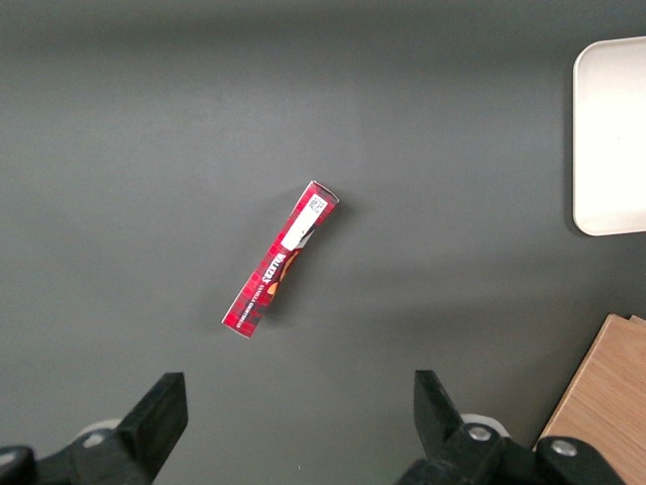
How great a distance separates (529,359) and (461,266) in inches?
7.33

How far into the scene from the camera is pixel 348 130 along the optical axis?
0.55 metres

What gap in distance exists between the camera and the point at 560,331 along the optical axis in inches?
23.46

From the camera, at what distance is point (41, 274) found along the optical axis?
0.58 meters

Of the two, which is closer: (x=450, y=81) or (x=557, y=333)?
(x=450, y=81)

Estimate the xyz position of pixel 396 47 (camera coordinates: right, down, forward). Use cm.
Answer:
(9.5, -27.1, 52.9)

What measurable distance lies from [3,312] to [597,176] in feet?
2.79

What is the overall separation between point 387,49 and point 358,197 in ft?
0.67

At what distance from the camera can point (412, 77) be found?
536 mm

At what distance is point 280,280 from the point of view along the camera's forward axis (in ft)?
1.69

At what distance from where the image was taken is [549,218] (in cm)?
57.2

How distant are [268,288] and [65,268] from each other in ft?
1.06

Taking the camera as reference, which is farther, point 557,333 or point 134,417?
point 557,333

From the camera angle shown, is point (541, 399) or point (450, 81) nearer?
point (450, 81)

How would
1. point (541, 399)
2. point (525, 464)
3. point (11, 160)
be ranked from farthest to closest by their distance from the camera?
point (541, 399) → point (11, 160) → point (525, 464)

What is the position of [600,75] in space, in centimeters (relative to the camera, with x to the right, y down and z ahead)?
(37.9, -23.8, 53.9)

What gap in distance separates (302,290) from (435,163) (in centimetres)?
26.7

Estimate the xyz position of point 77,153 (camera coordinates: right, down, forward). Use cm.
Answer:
(-35.2, -13.4, 55.1)

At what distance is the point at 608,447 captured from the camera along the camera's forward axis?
0.52 metres

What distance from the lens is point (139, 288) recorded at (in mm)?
583

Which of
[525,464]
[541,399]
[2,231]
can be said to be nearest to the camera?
[525,464]

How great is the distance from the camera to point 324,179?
558 millimetres

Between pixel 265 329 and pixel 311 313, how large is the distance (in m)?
0.07
